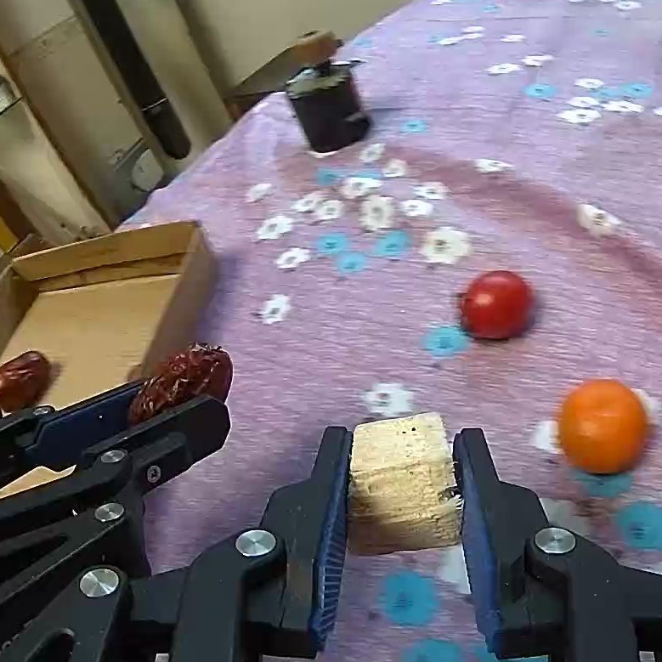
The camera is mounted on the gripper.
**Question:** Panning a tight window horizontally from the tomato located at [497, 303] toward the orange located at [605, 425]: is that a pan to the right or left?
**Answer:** right

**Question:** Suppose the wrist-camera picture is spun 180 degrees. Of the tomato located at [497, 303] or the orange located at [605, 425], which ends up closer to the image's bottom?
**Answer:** the tomato

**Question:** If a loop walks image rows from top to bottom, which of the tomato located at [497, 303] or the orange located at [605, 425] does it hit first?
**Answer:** the tomato

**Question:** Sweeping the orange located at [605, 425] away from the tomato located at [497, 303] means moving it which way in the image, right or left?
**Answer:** right

